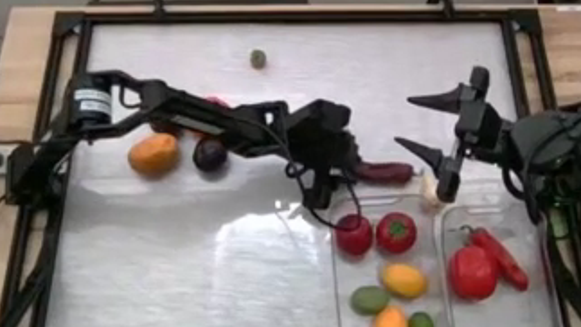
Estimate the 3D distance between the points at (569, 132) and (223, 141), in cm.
47.2
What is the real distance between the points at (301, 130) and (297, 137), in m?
0.016
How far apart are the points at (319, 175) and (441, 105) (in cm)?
27.9
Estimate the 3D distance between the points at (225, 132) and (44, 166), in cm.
28.7
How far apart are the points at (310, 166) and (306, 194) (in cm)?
5.3
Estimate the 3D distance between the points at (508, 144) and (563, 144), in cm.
9.2
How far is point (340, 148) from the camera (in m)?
0.935
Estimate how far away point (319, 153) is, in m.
0.952
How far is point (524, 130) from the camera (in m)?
0.642
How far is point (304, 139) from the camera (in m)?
0.892
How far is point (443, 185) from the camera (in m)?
0.717
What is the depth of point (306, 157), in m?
0.948
